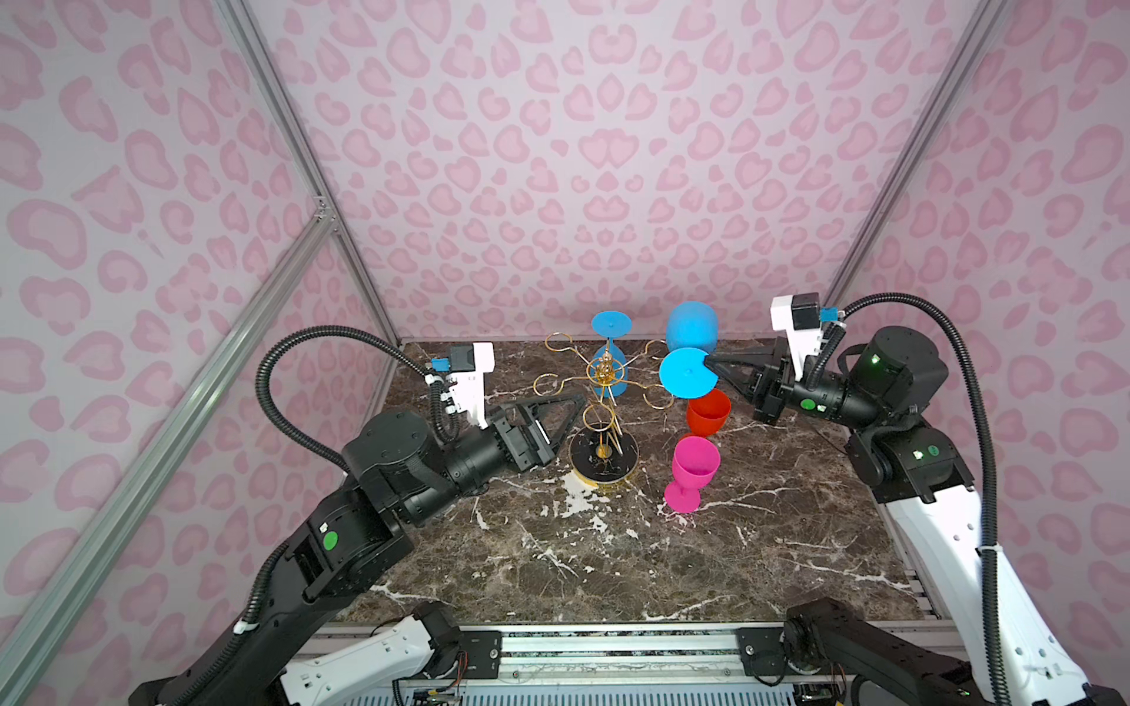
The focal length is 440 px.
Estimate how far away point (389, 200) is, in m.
0.959
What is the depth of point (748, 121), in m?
0.852
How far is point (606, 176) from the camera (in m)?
0.929
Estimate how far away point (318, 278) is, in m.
0.944
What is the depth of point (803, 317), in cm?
47.0
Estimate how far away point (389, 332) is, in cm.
121.9
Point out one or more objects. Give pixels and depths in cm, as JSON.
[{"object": "aluminium frame strut diagonal", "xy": [141, 482], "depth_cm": 53.2}, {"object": "aluminium mounting rail", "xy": [597, 652], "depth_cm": 76.2}]
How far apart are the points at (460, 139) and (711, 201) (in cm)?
54.3
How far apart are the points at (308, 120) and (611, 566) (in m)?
1.028
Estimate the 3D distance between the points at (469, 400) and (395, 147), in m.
0.684
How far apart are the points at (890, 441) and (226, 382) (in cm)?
87.3
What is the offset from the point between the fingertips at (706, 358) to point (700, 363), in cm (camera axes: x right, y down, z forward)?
-0.7, 0.6, 0.3
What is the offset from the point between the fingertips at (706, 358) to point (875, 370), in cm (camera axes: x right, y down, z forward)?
13.7, 1.7, -11.7
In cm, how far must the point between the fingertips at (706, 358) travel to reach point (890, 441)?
21.2
